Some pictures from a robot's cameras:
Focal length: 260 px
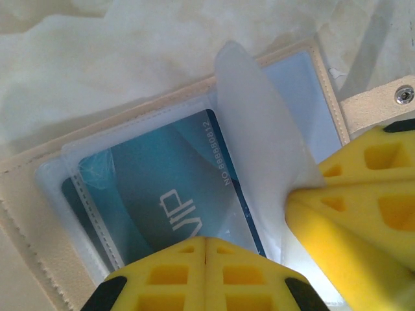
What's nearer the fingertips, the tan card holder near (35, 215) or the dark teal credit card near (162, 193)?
The dark teal credit card.
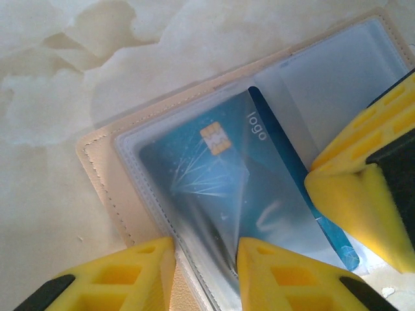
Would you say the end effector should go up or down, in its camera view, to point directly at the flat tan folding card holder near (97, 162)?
That's a move up.
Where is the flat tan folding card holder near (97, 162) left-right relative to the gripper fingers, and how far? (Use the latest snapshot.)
Roughly 4.2 cm left.
